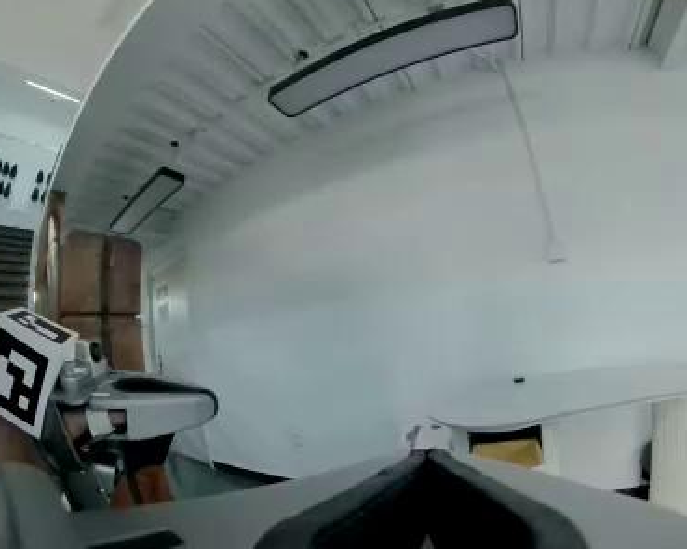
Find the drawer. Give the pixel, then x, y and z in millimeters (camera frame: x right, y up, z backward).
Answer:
(507,453), at (516, -594, -705)

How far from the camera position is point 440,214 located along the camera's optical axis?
146.7cm

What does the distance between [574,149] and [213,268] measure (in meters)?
2.895

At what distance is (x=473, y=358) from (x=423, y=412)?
408 mm

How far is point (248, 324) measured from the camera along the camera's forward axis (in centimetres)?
224.2

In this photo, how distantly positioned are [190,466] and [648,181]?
4.410 m

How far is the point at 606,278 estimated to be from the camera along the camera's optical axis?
0.926 meters

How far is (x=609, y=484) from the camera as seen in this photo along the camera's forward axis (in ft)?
2.336

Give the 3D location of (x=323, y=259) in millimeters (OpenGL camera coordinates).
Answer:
(-135, 97, -1887)

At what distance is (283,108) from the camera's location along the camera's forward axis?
1519 millimetres

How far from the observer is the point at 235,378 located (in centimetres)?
227.3

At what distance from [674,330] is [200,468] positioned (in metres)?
3.930

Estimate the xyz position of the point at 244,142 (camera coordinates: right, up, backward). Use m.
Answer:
(-0.852, 1.098, -2.340)

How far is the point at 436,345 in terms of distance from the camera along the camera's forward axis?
135.8 cm

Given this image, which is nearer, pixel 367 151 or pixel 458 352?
pixel 458 352

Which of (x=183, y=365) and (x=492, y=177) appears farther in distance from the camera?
(x=183, y=365)

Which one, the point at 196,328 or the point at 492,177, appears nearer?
the point at 492,177

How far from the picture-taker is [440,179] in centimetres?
150.4
